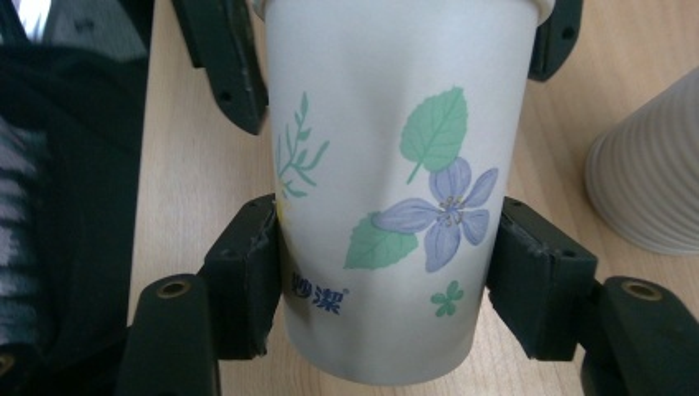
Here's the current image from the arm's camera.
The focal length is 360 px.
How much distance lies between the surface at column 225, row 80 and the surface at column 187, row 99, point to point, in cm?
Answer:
13.5
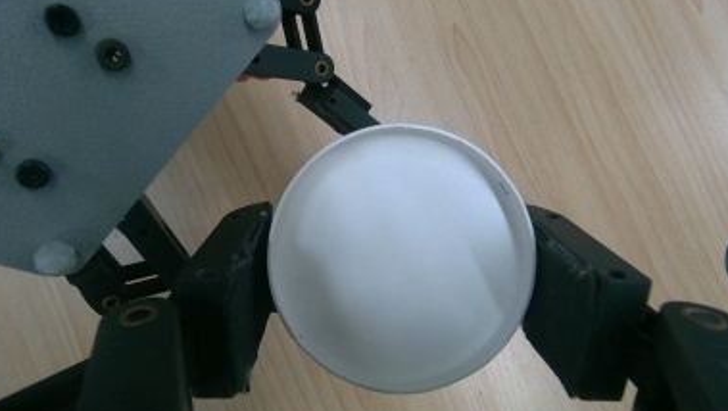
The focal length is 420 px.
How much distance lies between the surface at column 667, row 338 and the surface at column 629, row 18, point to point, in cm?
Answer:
30.0
